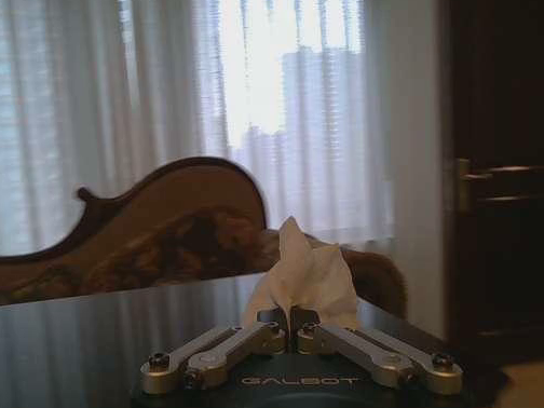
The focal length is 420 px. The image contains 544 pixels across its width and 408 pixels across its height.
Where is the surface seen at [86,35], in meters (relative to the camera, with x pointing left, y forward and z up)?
(1.014, 2.322, 0.926)

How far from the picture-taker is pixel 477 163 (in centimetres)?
190.9

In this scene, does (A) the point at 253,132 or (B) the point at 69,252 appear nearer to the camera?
(B) the point at 69,252

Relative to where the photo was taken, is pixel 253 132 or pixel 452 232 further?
pixel 253 132

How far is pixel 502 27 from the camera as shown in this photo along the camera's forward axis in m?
1.90

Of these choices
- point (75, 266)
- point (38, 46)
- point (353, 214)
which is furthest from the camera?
point (353, 214)

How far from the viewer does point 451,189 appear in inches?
75.94

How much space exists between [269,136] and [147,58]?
846 millimetres

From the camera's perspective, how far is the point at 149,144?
244.9 cm

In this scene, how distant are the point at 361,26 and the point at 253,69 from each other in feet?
2.72

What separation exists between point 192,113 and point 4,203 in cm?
113.2

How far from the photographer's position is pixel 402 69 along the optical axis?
2.22m

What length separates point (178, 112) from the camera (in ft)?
8.21

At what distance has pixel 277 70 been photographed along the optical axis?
2693mm

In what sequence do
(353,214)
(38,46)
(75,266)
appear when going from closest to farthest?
(75,266) < (38,46) < (353,214)

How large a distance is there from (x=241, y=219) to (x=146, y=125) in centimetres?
106.1

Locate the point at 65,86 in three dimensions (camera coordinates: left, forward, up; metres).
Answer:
(1.122, 2.291, 0.636)

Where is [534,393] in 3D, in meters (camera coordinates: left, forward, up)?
(-1.088, 1.722, -0.785)

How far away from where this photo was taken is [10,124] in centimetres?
220.4

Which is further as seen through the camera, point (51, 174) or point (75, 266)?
point (51, 174)

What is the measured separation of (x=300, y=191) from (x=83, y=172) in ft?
4.28

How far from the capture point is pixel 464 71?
1.89m

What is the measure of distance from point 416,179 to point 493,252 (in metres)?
0.51
